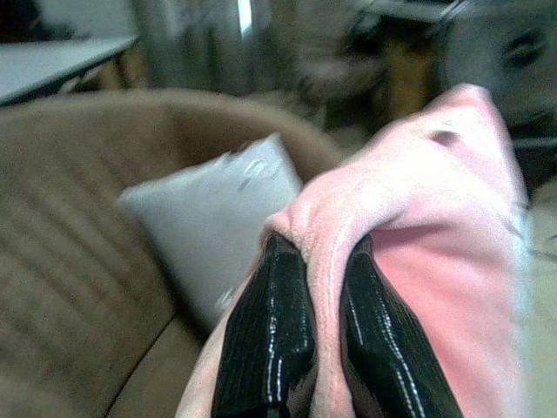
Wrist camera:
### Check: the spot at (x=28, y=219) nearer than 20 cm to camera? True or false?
False

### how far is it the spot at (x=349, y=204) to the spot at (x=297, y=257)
Approximately 2.4 cm

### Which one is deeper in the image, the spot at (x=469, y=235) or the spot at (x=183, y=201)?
The spot at (x=183, y=201)

